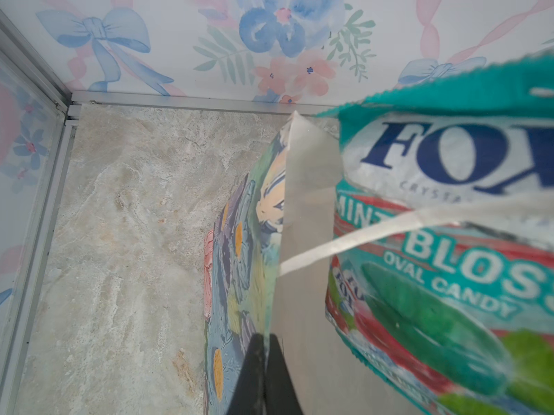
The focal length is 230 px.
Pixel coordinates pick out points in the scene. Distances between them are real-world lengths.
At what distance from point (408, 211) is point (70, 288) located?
421 millimetres

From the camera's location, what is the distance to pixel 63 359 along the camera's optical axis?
287 mm

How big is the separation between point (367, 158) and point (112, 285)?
14.85 inches

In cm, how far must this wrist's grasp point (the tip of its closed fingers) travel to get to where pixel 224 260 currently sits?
7.7

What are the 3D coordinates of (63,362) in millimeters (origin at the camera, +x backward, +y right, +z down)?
(-286, -280, 190)

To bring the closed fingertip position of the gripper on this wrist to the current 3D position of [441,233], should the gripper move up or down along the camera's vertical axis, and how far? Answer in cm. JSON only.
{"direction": "up", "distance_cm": 4.5}

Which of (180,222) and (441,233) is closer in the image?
(441,233)

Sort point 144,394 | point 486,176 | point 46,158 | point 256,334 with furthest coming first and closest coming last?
point 46,158 → point 144,394 → point 256,334 → point 486,176

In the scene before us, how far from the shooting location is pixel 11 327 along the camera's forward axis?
1.065 ft

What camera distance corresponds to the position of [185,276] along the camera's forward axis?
34.0 cm

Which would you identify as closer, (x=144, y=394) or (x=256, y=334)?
(x=256, y=334)

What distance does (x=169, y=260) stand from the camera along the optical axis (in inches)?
13.52

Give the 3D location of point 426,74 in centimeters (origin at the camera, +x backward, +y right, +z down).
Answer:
(-44.6, 27.3, -22.7)

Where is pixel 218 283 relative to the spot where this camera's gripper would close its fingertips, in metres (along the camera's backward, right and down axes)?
(-0.082, -0.040, 0.001)

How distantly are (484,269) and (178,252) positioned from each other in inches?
13.90

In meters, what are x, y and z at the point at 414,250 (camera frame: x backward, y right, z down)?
(-0.083, 0.048, 0.014)

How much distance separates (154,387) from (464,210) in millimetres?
383

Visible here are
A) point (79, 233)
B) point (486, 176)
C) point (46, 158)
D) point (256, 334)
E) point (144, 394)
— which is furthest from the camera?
point (46, 158)

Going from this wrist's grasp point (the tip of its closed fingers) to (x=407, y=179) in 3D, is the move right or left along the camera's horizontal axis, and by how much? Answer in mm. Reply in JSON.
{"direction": "right", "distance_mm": 48}

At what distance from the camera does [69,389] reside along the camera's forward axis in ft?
0.918

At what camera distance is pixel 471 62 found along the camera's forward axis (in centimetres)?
42.9

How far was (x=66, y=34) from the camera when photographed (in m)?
0.331

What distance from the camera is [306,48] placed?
1.250 feet

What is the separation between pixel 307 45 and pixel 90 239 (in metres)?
0.435

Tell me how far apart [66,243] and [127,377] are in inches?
7.85

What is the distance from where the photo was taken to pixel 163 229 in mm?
355

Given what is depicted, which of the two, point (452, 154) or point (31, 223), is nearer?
point (452, 154)
